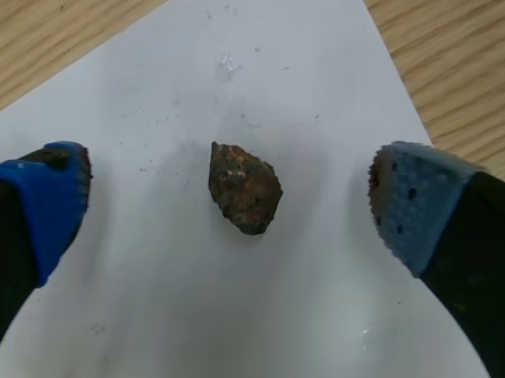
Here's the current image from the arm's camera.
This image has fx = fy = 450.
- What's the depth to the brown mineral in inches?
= 4.5
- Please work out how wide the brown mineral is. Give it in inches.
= 0.8
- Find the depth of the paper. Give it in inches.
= 4.9
